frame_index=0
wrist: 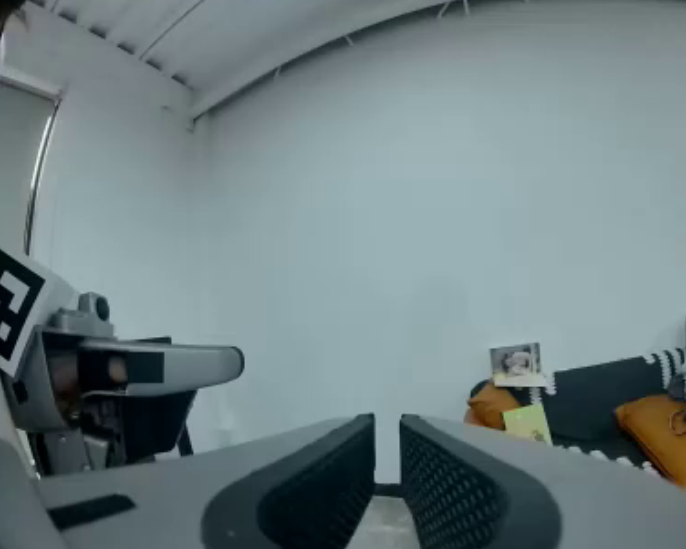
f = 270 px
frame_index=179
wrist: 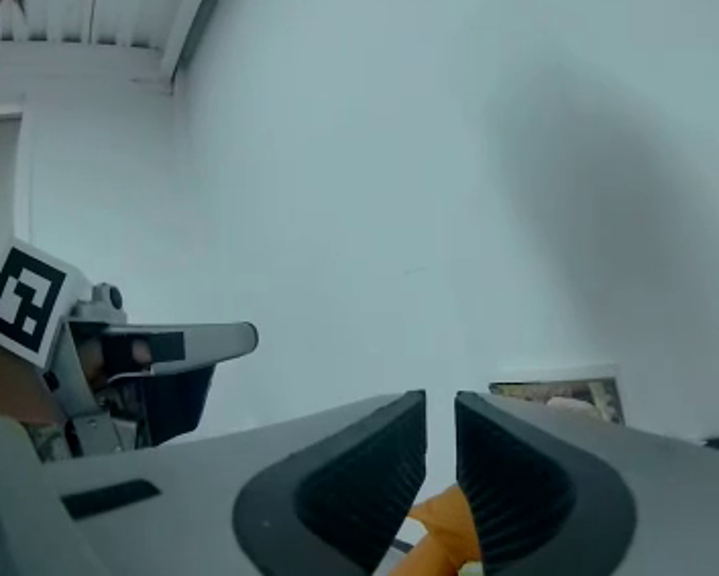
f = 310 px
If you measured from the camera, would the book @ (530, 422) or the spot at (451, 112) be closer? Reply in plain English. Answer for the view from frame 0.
The book @ (530, 422) is in front.
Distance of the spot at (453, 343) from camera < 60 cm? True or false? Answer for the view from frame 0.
False.
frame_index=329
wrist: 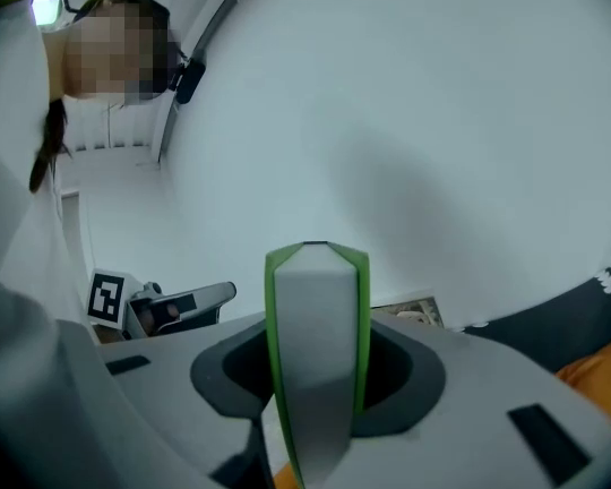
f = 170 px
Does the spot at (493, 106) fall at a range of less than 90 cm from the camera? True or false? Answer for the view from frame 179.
True.
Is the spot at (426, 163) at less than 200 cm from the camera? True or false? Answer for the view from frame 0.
True.
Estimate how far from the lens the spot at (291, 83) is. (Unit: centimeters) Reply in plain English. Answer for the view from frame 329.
About 46.6 cm from the camera.
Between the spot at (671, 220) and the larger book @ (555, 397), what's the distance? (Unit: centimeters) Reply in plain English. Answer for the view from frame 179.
~31.7 cm
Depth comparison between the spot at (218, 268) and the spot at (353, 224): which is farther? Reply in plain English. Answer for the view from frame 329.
Farther: the spot at (218, 268)
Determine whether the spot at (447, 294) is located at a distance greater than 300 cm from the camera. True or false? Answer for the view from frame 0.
False.
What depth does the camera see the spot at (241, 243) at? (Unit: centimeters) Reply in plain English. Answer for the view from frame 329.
The depth is 90.4 cm.
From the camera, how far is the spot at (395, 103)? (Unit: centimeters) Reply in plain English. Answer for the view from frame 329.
31.3 cm or so.
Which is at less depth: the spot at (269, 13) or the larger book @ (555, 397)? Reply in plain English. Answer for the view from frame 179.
Pretty sure it's the larger book @ (555, 397).
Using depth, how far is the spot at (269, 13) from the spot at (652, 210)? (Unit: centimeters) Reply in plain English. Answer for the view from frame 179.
About 134.5 cm.
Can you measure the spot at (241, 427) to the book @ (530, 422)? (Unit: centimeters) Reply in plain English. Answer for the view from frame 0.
About 177.3 cm, straight-line.
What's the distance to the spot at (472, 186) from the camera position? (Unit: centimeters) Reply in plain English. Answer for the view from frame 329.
About 26.9 cm.
